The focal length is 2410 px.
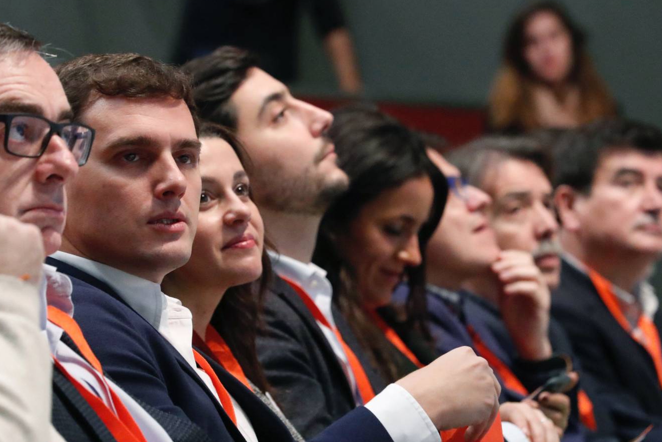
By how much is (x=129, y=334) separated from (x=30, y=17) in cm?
733

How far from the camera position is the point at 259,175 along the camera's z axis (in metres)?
5.46

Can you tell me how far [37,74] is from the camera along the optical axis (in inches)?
136

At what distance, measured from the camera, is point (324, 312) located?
539 cm

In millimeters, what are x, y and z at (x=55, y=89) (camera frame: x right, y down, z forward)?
(-399, -189, 3475)

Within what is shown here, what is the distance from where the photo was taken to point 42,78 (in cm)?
346

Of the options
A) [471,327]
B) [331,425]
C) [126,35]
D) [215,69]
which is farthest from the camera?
[126,35]

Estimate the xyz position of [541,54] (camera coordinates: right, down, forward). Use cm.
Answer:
(92, -73, 1056)

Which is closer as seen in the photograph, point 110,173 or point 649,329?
point 110,173

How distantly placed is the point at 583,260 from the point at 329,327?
119 inches

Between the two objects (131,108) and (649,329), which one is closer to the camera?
(131,108)

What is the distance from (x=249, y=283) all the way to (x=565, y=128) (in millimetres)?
4374

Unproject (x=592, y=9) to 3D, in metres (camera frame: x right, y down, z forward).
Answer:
(1.40, -1.14, 12.93)

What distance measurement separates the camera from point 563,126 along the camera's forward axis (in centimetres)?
979

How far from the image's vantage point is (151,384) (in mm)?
3534

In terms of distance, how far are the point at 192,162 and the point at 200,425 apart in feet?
2.22

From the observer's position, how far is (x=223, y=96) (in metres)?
5.45

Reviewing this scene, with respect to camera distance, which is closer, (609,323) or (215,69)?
(215,69)

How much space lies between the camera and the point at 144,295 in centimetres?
394

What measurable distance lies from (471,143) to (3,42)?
4530 millimetres

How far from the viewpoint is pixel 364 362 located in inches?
215

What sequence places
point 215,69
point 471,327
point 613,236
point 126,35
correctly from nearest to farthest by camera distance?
point 215,69
point 471,327
point 613,236
point 126,35

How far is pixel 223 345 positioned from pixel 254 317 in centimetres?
19
